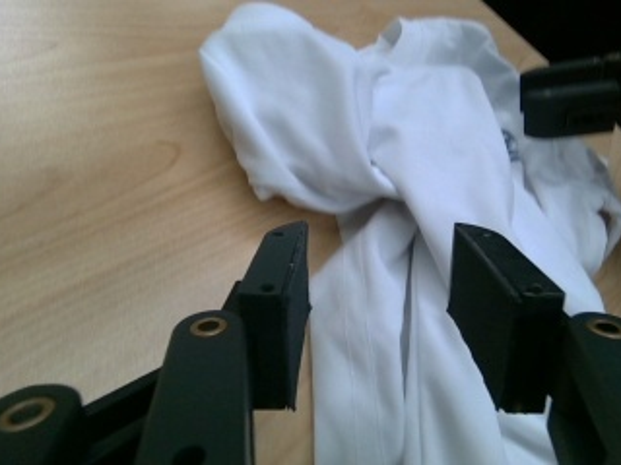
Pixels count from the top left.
the surface at x=49, y=403/the surface at x=303, y=39 farther from lens = the surface at x=303, y=39
the surface at x=482, y=171 camera range = 6.0 inches
sensor-to-surface at x=503, y=239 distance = 3.5 inches
